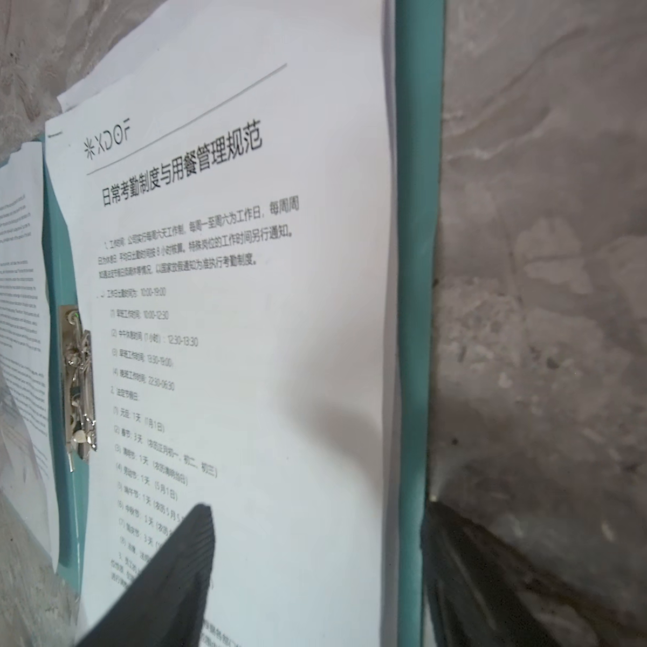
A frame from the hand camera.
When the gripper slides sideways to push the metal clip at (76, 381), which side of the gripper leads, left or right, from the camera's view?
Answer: left
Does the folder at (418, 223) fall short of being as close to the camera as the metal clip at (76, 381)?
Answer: no
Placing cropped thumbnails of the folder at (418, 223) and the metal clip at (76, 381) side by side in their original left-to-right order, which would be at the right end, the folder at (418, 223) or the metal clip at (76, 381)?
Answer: the folder
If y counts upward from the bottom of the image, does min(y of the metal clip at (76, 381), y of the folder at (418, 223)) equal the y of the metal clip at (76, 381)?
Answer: yes
